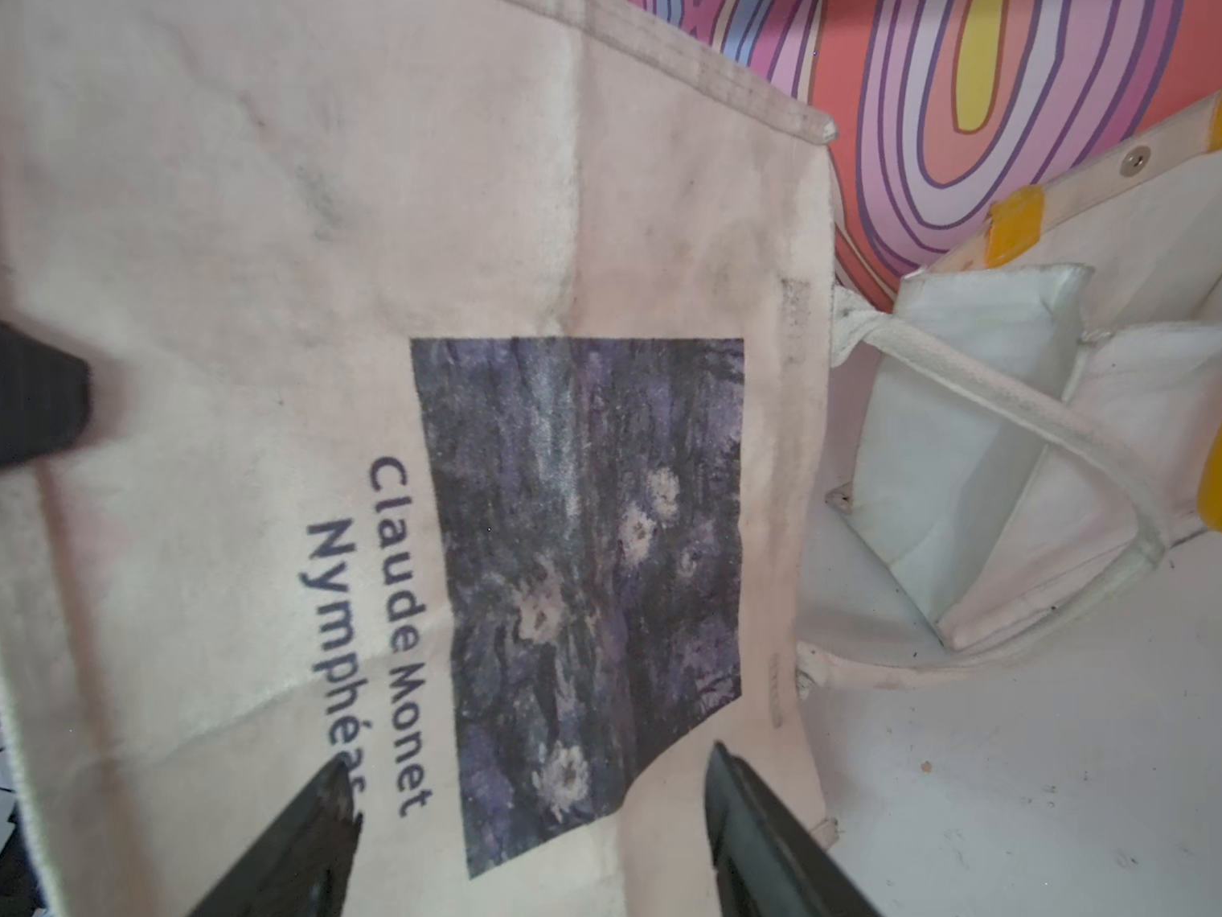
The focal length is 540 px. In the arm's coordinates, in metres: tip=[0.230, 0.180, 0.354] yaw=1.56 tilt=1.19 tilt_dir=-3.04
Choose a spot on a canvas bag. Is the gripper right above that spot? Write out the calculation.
Canvas bag: pixel (422, 254)
Spot straight below the gripper: (647, 897)
Offset right in the image ≈ -0.024 m
Offset up in the image ≈ 0.117 m
Image right, in the arm's axes = (cos(yaw), sin(yaw)) = (cos(1.56), sin(1.56)) = (0.011, 1.000)
Image up, in the arm's axes = (-sin(yaw), cos(yaw)) = (-1.000, 0.011)
Move = offset right × image right + offset up × image up = -0.024 × (0.011, 1.000) + 0.117 × (-1.000, 0.011) = (-0.117, -0.023) m
New position = tip + move = (0.230, 0.180) + (-0.117, -0.023) = (0.113, 0.157) m
Length of the move = √((-0.117)² + (-0.023)²) = 0.119 m
Lined up (within 0.02 m)? 0.119 ≥ 0.02, so no
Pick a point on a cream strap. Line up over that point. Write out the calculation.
Cream strap: pixel (862, 325)
Spot straight below the gripper: (647, 897)
Offset right in the image ≈ 0.129 m
Offset up in the image ≈ 0.185 m
Image right, in the arm's axes = (cos(yaw), sin(yaw)) = (cos(1.56), sin(1.56)) = (0.011, 1.000)
Image up, in the arm's axes = (-sin(yaw), cos(yaw)) = (-1.000, 0.011)
Move = offset right × image right + offset up × image up = 0.129 × (0.011, 1.000) + 0.185 × (-1.000, 0.011) = (-0.184, 0.131) m
New position = tip + move = (0.230, 0.180) + (-0.184, 0.131) = (0.046, 0.311) m
Length of the move = √((-0.184)² + 0.131²) = 0.226 m
Already lined up (within 0.02 m)? 0.226 ≥ 0.02, so no
